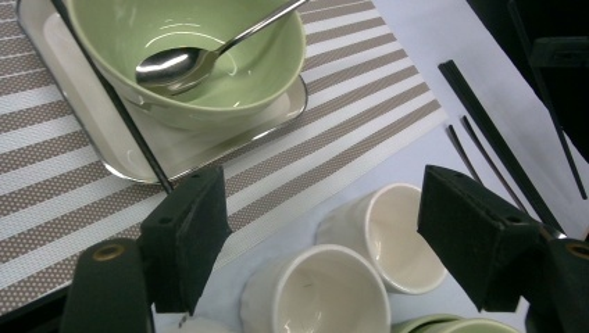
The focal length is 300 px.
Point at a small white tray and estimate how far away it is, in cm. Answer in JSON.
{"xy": [185, 149], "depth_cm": 20.1}
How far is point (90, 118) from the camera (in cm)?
18.5
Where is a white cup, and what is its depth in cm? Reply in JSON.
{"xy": [385, 210], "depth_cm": 21.1}
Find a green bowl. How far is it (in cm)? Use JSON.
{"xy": [125, 29], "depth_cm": 18.2}
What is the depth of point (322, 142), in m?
0.252
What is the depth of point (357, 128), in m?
0.273
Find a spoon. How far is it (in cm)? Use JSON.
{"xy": [172, 71], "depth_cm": 18.6}
